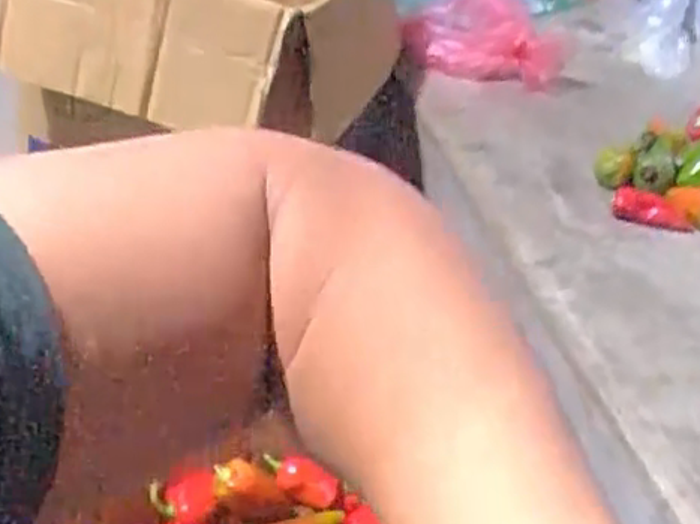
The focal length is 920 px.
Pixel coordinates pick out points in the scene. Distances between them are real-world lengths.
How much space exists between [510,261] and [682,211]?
0.19 meters

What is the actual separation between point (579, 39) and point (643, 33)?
3.17 inches

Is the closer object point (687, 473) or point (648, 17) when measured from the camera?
point (687, 473)

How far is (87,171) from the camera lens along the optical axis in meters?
0.25

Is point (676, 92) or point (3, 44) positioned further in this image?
point (676, 92)

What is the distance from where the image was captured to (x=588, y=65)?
1.07m

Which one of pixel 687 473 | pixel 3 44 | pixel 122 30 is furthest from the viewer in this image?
pixel 3 44

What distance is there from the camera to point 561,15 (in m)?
1.24

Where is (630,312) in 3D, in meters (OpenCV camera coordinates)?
(0.235, 0.042, 0.749)

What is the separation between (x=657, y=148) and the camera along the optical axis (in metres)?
0.89

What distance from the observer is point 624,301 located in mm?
756

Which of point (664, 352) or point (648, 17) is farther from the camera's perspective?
point (648, 17)

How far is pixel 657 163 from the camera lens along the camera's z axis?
0.88 m

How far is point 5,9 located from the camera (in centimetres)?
95.1

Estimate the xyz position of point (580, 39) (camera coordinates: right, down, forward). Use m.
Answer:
(0.289, -0.278, 1.145)

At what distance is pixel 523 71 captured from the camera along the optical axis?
3.474 feet

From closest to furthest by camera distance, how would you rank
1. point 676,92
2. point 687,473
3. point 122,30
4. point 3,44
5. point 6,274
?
point 6,274 → point 687,473 → point 122,30 → point 3,44 → point 676,92

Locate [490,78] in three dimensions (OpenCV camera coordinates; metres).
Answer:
(0.165, -0.213, 1.075)

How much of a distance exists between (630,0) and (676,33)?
0.12 m

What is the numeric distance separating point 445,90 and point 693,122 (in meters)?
0.28

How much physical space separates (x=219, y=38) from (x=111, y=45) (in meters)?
0.11

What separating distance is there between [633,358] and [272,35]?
16.42 inches

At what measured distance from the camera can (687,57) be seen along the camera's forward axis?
42.53 inches
